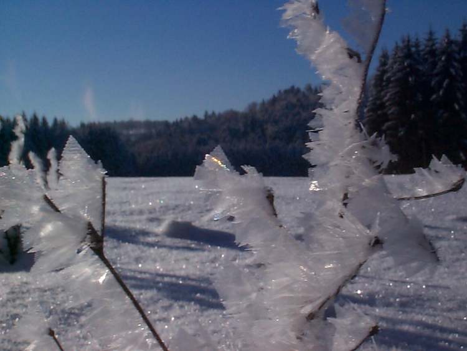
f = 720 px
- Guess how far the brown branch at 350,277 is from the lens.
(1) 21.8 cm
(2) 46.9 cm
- 1
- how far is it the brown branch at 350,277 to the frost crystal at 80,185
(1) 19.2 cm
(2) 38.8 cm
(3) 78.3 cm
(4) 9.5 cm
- 4
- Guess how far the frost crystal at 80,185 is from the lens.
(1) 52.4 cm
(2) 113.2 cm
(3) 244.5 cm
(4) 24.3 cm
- 4
